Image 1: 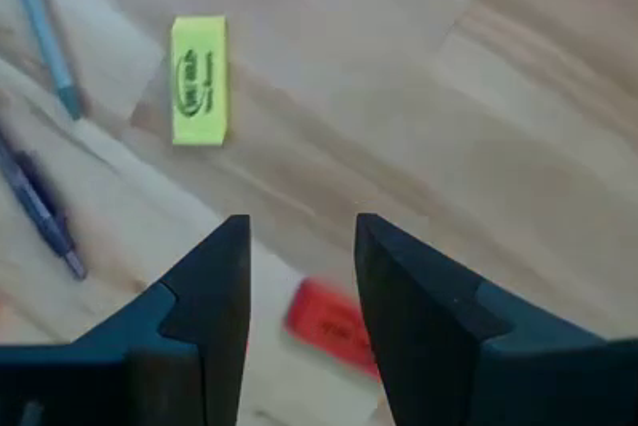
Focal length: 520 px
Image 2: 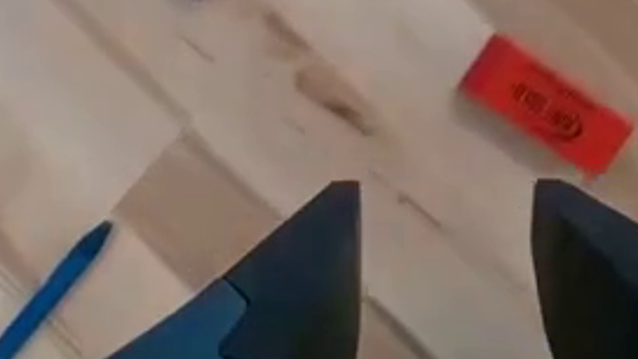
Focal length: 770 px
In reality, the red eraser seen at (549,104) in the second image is 0.8 inches wide.
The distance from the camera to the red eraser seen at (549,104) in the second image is 9.0 inches.
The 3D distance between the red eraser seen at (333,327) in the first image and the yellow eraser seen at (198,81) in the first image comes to 4.2 inches.
